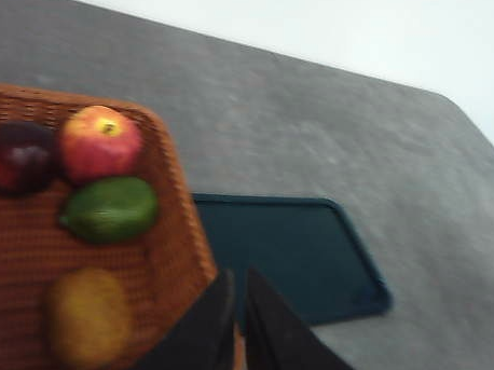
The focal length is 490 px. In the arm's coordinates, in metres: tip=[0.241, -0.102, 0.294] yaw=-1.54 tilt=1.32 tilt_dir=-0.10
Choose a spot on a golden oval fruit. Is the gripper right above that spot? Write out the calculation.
Golden oval fruit: at (88, 318)
Where the gripper would land: below the picture
Offset right in the picture ~ -0.016 m
Offset up in the picture ~ 0.122 m
Picture right, in the arm's axes = (cos(yaw), sin(yaw)) = (cos(-1.54), sin(-1.54)) = (0.031, -1.000)
Picture up, in the arm's axes = (-sin(yaw), cos(yaw)) = (1.000, 0.031)
Move = offset right * picture right + offset up * picture up = -0.016 * (0.031, -1.000) + 0.122 * (1.000, 0.031) = (0.122, 0.020) m
Target = tip + move = (0.241, -0.102) + (0.122, 0.020) = (0.363, -0.082) m
Distance to move = sqrt(0.122**2 + 0.020**2) = 0.124 m
Lined up (within 0.02 m)? 0.124 >= 0.02, so no
